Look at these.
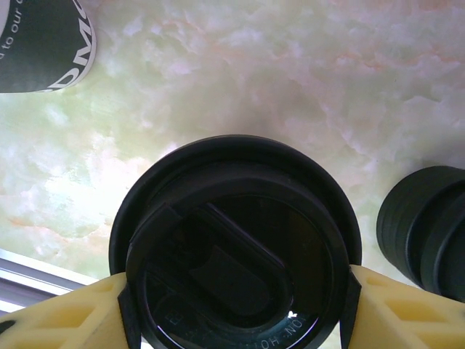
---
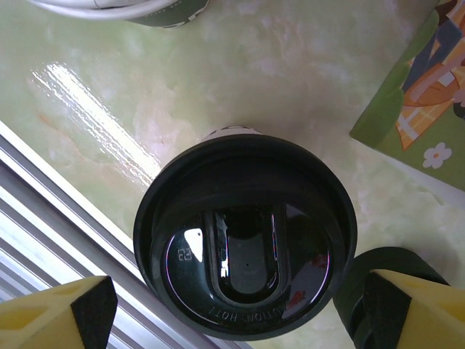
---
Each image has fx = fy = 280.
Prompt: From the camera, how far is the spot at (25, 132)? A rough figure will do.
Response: 20cm.

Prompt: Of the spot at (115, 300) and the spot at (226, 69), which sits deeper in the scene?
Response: The spot at (226, 69).

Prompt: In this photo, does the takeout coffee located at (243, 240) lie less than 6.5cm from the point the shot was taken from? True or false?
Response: False.

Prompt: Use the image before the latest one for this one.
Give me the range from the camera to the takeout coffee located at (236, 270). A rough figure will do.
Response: 8cm.

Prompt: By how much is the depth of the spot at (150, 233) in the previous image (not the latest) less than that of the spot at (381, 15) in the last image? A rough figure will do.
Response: 11cm.

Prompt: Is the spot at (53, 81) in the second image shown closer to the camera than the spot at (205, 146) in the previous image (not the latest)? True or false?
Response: False.

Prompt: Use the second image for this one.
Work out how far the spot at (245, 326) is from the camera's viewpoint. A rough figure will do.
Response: 11cm.

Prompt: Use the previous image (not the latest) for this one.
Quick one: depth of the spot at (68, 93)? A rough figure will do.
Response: 19cm.

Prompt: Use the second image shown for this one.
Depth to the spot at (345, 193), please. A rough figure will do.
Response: 11cm.

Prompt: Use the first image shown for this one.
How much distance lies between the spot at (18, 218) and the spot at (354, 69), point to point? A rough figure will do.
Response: 26cm.

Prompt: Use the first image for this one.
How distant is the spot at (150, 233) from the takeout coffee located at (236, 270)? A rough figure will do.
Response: 3cm.

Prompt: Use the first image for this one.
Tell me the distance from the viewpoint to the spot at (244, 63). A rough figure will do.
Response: 19cm.

